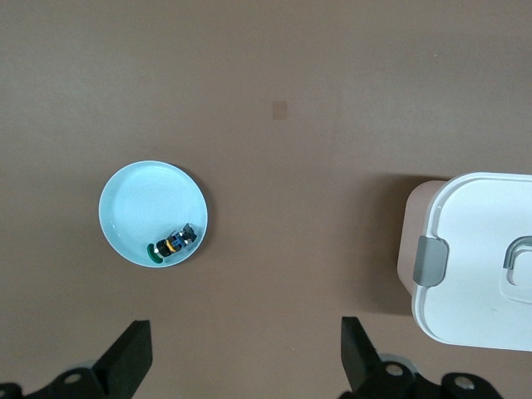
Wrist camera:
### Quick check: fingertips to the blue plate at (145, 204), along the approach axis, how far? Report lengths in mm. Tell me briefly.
393mm along the approach axis.

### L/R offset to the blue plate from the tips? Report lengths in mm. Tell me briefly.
Roughly 203mm to the left for the blue plate.

